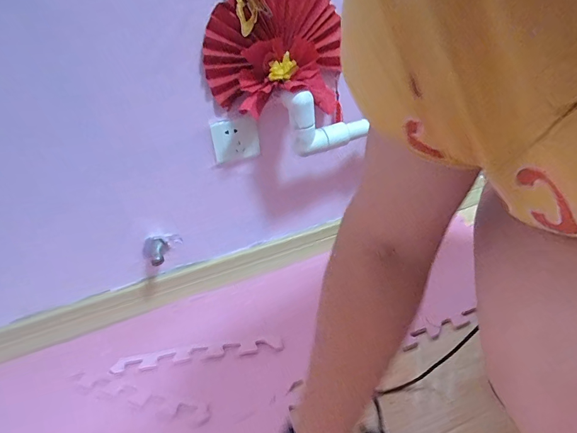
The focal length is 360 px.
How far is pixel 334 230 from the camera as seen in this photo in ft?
2.68

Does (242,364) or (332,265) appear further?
(242,364)

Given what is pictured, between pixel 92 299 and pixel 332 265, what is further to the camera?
pixel 92 299

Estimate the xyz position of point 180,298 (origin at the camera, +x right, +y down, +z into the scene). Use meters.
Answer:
(-0.229, 0.174, 0.758)

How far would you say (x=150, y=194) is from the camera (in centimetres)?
67.7

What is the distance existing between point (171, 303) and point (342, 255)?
0.53 meters

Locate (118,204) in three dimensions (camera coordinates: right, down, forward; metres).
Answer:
(-0.324, -0.022, 0.681)

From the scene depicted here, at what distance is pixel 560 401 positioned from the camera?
0.21 metres

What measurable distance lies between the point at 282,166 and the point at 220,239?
200mm

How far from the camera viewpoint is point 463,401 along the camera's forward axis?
49.9 centimetres

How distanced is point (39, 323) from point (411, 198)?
0.73 meters

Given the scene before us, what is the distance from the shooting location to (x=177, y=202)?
0.69 meters

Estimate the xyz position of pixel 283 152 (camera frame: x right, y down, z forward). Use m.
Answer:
(-0.011, -0.127, 0.712)

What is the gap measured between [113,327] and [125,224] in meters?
0.22

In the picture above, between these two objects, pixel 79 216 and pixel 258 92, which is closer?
pixel 258 92

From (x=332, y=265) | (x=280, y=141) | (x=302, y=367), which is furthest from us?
(x=280, y=141)

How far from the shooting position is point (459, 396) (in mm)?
506

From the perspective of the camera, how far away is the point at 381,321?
347mm

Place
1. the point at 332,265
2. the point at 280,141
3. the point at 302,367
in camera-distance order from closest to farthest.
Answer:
1. the point at 332,265
2. the point at 302,367
3. the point at 280,141

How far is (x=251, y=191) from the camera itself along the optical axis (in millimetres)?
728

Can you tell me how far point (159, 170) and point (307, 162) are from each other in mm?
287

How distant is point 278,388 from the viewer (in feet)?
1.80

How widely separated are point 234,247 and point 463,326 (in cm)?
45.9
